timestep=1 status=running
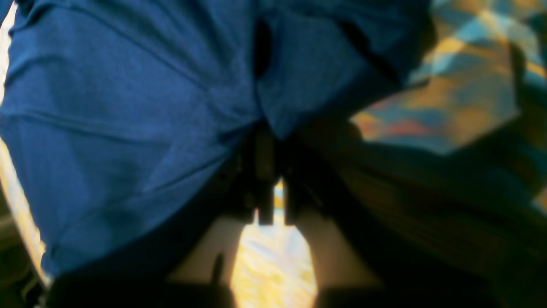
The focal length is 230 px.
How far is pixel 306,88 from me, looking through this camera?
About 4.0in
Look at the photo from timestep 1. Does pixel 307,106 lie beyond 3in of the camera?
Yes
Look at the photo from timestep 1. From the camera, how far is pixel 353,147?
About 4.0in
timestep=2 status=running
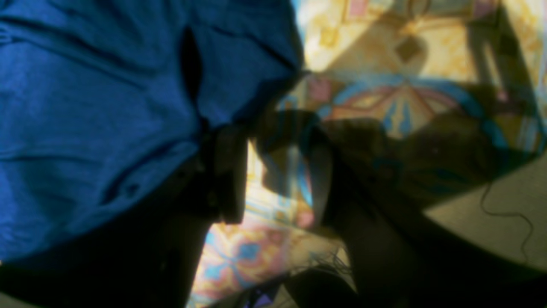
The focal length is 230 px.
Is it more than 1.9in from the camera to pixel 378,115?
Yes
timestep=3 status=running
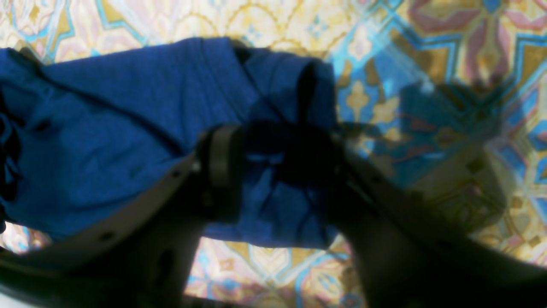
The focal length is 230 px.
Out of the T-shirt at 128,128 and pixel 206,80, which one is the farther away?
The T-shirt at 128,128
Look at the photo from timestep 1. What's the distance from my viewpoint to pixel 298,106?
About 4.0in
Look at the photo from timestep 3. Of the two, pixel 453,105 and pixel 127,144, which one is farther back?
Pixel 127,144
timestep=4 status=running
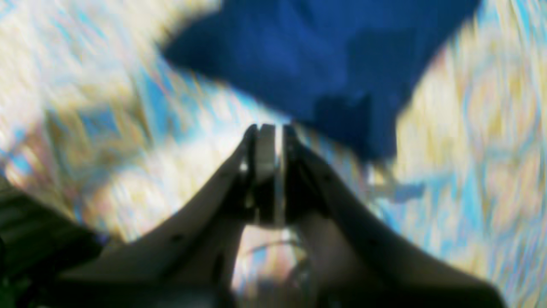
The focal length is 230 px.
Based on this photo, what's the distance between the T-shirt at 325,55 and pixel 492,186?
About 7.9in
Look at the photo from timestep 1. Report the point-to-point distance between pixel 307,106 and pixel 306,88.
About 0.3in
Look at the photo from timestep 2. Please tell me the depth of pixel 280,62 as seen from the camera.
About 4.1in
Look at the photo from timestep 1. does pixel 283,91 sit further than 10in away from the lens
No
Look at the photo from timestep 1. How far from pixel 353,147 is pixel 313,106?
About 1.0in
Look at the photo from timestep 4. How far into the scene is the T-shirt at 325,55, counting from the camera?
About 8.0in
